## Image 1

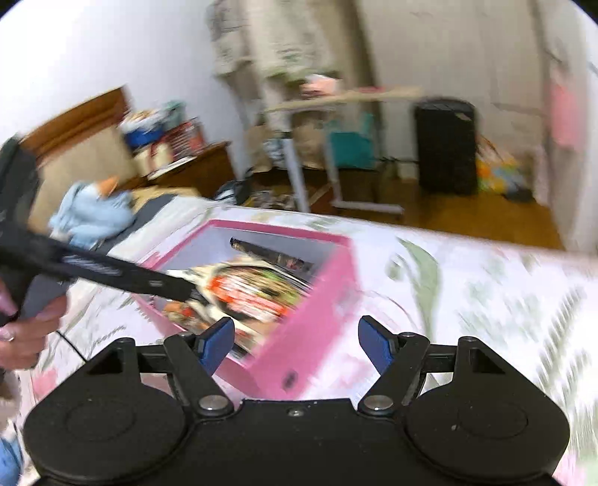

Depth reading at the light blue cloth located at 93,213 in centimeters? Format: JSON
{"result_cm": 81.1}
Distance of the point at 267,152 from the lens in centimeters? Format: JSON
{"result_cm": 170.7}
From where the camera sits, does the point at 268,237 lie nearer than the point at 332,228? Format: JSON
{"result": true}
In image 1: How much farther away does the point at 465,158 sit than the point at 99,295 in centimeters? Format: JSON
{"result_cm": 58.4}
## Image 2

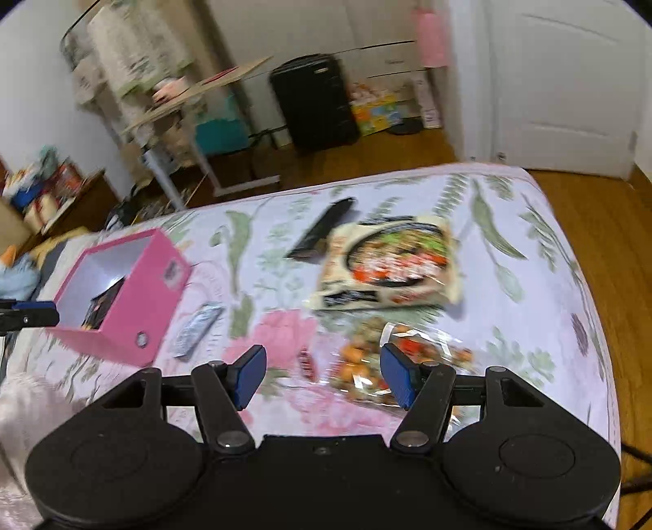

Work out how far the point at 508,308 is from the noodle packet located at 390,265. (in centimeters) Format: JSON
{"result_cm": 14.7}
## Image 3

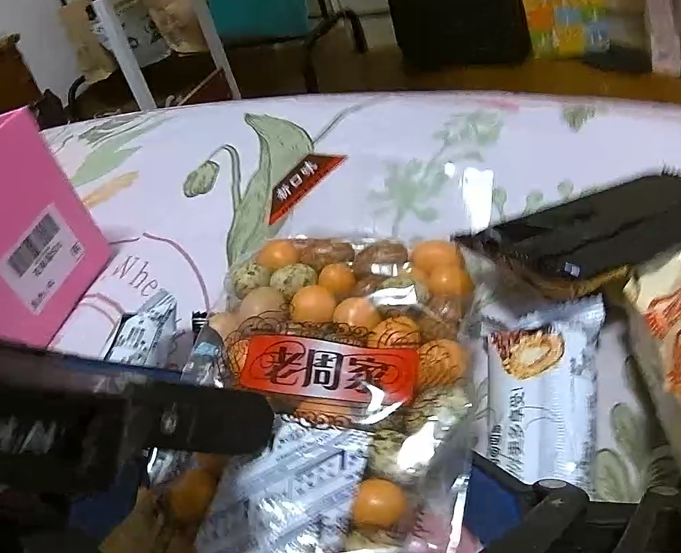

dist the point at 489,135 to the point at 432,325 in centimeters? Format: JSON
{"result_cm": 17.2}
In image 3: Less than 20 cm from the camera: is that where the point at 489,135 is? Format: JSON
{"result": false}
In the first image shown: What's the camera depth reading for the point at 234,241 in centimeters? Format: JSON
{"result_cm": 44.5}
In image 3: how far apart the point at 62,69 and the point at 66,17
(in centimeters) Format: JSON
{"result_cm": 21.2}
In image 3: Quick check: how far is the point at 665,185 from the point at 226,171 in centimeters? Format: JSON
{"result_cm": 25.2}
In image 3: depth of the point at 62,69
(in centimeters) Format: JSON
{"result_cm": 161.8}
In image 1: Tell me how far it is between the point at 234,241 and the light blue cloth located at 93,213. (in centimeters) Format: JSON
{"result_cm": 74.6}
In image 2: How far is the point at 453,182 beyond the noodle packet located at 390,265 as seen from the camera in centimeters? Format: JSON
{"result_cm": 12.8}
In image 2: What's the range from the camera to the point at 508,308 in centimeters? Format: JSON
{"result_cm": 29.8}
